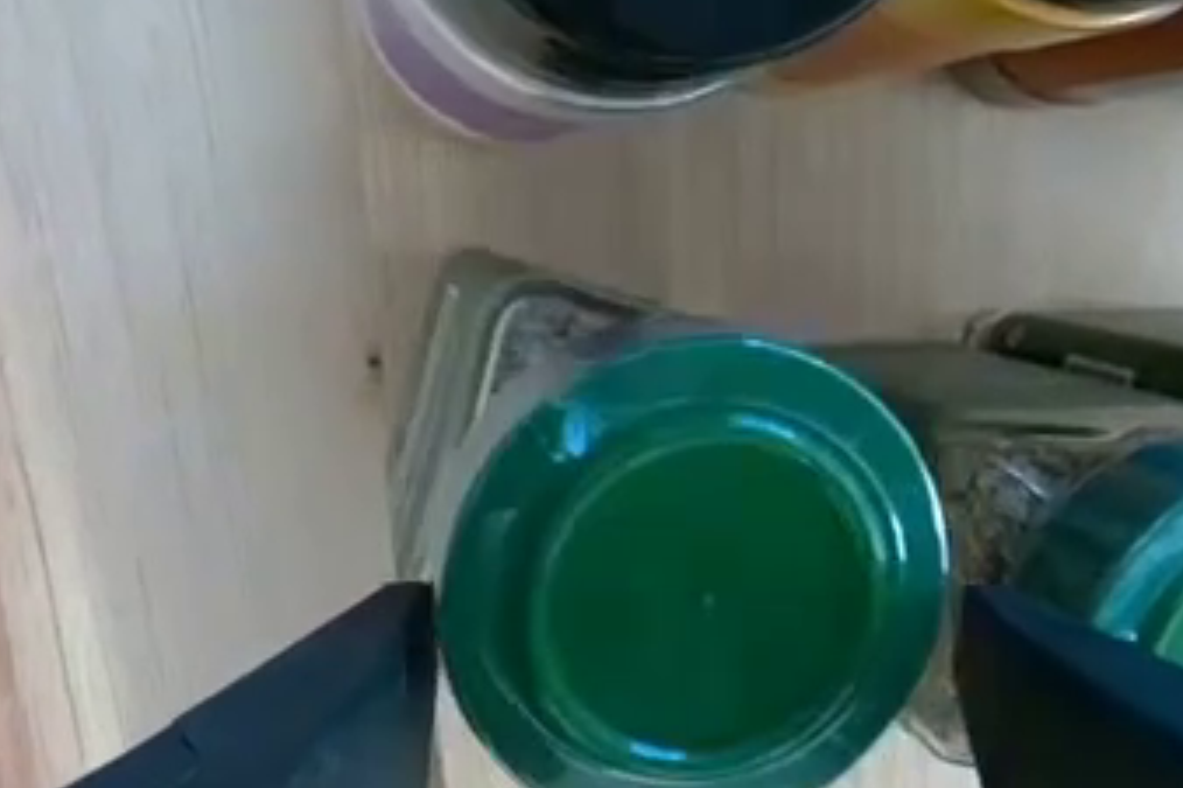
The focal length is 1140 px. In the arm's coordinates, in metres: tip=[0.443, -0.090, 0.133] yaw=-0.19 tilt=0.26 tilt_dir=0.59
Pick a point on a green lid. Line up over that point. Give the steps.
Green lid: pixel (687, 625)
Where the gripper would land: (705, 625)
Offset right in the image ≈ -0.005 m
Offset up in the image ≈ 0.004 m
Image right, in the arm's axes = (cos(yaw), sin(yaw)) = (cos(-0.19), sin(-0.19)) = (0.982, -0.189)
Image up, in the arm's axes = (-sin(yaw), cos(yaw)) = (0.189, 0.982)
Move = offset right × image right + offset up × image up = -0.005 × (0.982, -0.189) + 0.004 × (0.189, 0.982) = (-0.004, 0.005) m
Target = tip + move = (0.443, -0.090) + (-0.004, 0.005) = (0.439, -0.085) m
Length of the move = √((-0.004)² + 0.005²) = 0.006 m
Lined up before the move (within 0.02 m)? 0.006 < 0.02, so yes
